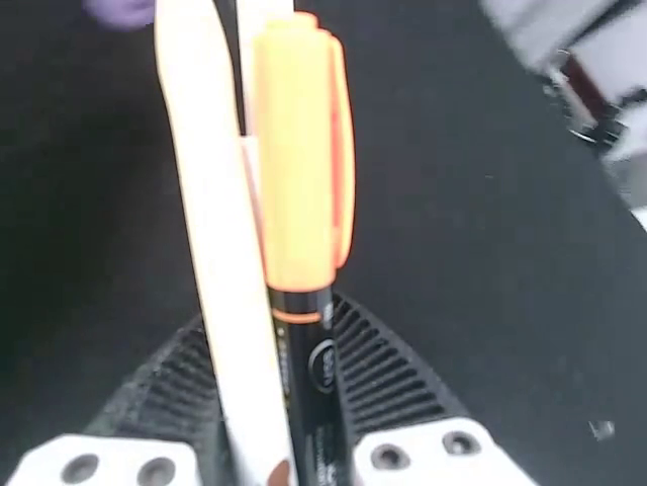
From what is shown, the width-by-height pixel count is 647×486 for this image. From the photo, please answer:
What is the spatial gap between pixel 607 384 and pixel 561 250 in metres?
0.095

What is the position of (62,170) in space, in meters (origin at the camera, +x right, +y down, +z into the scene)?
(-0.123, -0.033, 0.209)

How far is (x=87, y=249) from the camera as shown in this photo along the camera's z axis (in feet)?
0.677

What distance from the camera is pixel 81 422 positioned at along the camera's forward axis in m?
0.191

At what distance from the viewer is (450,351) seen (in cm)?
26.8

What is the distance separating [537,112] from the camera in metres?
0.339

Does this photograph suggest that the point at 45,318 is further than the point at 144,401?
Yes

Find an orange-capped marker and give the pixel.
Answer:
[301, 153]

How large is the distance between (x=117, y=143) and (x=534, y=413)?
0.283 m

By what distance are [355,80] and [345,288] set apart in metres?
0.128

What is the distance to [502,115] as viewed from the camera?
1.058 feet

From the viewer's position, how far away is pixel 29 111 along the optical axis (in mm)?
208

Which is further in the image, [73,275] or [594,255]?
[594,255]

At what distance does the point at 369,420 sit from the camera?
0.281ft

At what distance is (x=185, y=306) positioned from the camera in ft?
0.713

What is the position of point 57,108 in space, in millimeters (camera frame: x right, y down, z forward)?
(-127, -63, 212)

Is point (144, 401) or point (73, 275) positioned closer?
point (144, 401)

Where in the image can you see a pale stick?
(202, 203)

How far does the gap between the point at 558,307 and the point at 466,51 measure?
188mm
